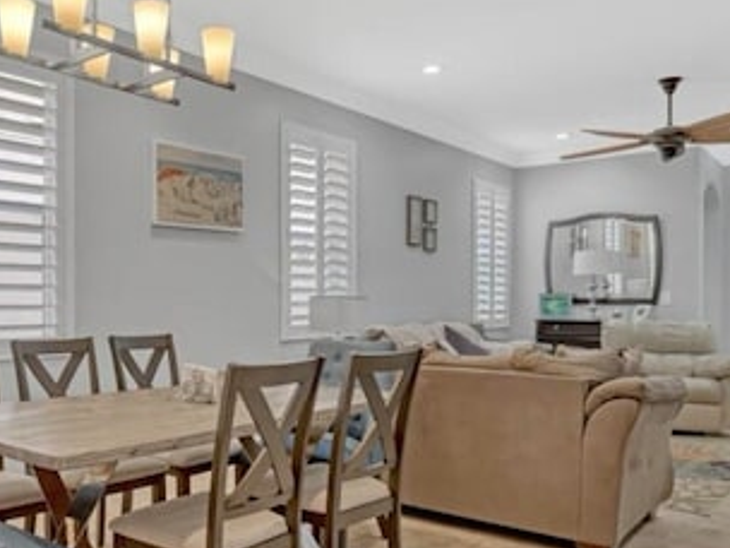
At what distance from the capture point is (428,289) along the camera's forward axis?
7199mm

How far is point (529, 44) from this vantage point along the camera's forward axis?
5.21 m

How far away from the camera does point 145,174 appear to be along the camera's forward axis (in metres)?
4.20

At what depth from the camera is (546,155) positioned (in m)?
8.93

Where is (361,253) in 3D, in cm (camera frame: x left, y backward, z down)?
(6, -614, -16)

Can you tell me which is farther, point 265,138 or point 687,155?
point 687,155

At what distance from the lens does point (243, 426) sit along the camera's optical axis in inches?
90.6

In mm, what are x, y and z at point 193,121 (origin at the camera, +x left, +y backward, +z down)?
(1035, -4545, -914)

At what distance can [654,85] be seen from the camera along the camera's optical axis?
6.28 metres

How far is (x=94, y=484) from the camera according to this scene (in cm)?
227

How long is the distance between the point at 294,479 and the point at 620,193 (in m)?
6.86

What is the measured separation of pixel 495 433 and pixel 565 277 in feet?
17.1

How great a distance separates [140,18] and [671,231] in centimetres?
686

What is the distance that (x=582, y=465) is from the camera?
3.66 metres

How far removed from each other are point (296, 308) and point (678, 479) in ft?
8.60

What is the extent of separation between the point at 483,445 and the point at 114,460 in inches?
90.6

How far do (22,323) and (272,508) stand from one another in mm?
1810

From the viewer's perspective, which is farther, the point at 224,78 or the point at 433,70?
the point at 433,70

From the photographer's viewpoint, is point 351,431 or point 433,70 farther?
point 433,70

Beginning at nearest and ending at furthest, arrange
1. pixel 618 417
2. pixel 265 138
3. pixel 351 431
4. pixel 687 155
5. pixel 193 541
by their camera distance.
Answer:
pixel 193 541, pixel 618 417, pixel 351 431, pixel 265 138, pixel 687 155

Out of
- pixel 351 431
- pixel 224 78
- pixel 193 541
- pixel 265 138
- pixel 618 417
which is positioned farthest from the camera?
pixel 265 138

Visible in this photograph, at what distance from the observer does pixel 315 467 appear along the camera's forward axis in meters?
2.94

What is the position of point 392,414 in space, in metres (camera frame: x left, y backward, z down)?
(-0.08, -2.82, 0.50)
